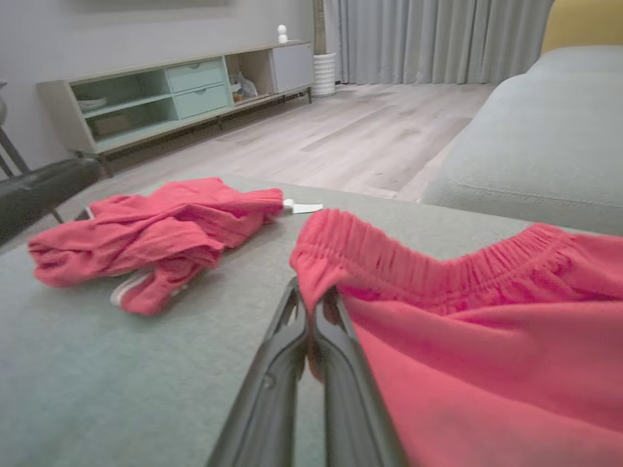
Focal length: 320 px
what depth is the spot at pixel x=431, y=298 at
It's 15.5cm away.
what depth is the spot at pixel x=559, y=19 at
It's 202.8cm away.
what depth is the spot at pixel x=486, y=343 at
It's 13.3cm away.
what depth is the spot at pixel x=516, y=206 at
It's 45.2cm away.
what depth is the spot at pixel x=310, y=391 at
It's 16.3cm away.
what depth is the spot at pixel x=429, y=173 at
It's 137.0cm away.
